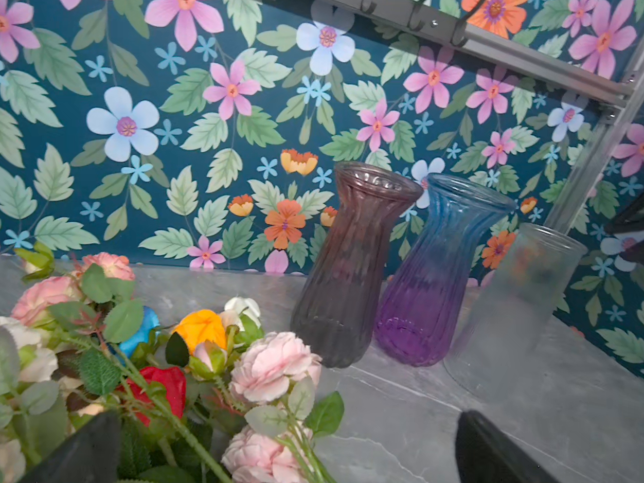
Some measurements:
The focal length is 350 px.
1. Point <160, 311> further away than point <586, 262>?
No.
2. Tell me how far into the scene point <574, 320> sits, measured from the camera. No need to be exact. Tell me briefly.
Somewhere near 767 mm.
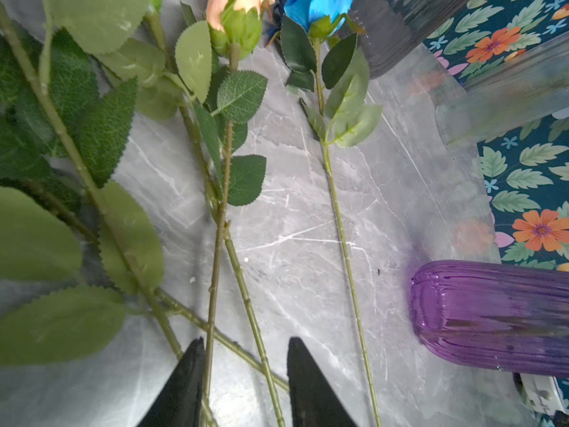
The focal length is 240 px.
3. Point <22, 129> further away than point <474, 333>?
No.
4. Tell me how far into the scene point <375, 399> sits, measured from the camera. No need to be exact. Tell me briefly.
Somewhere near 230 mm.
